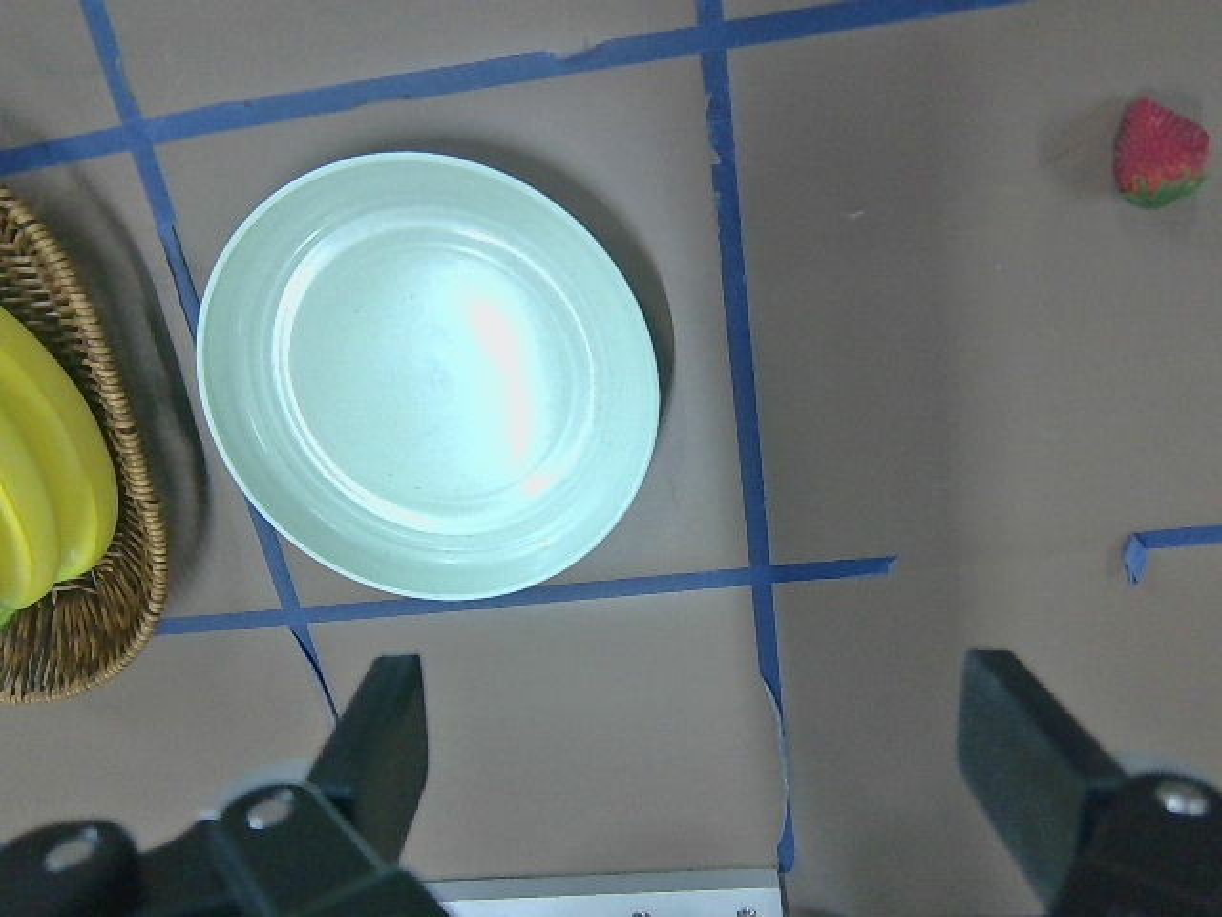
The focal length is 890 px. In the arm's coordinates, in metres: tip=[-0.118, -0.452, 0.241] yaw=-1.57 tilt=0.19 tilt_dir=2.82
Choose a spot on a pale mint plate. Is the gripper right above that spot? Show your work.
Pale mint plate: at (430, 371)
Spot straight below the gripper: (696, 335)
Error right in the image ≈ -0.116 m
Error up in the image ≈ -0.014 m
Image right, in the arm's axes = (cos(yaw), sin(yaw)) = (cos(-1.57), sin(-1.57)) = (0.001, -1.000)
Image up, in the arm's axes = (-sin(yaw), cos(yaw)) = (1.000, 0.001)
Move = error right * image right + error up * image up = -0.116 * (0.001, -1.000) + (-0.014) * (1.000, 0.001) = (-0.014, 0.116) m
Goal = tip + move = (-0.118, -0.452) + (-0.014, 0.116) = (-0.132, -0.336) m
Distance to move = sqrt((-0.014)^2 + 0.116^2) = 0.117 m
Lined up (within 0.02 m)? 0.117 >= 0.02, so no
